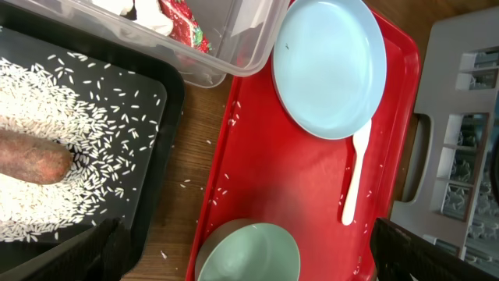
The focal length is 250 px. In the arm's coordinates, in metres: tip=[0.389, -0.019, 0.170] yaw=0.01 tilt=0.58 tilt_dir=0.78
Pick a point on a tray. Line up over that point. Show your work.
Tray: at (281, 170)
Where the gripper would land: (173, 162)
Offset right in the image ≈ 0.131 m
Offset up in the image ≈ -0.017 m
Image right, in the arm's axes = (cos(yaw), sin(yaw)) = (cos(0.01), sin(0.01)) = (1.000, 0.010)
Image up, in the arm's axes = (-sin(yaw), cos(yaw)) = (-0.010, 1.000)
Move = offset right × image right + offset up × image up = 0.131 × (1.000, 0.010) + (-0.017) × (-0.010, 1.000) = (0.131, -0.016) m
Target = tip + move = (0.389, -0.019) + (0.131, -0.016) = (0.520, -0.035) m
Distance to move = √(0.131² + (-0.016)²) = 0.132 m
Lined up before the move (within 0.02 m)? 0.132 ≥ 0.02, so no
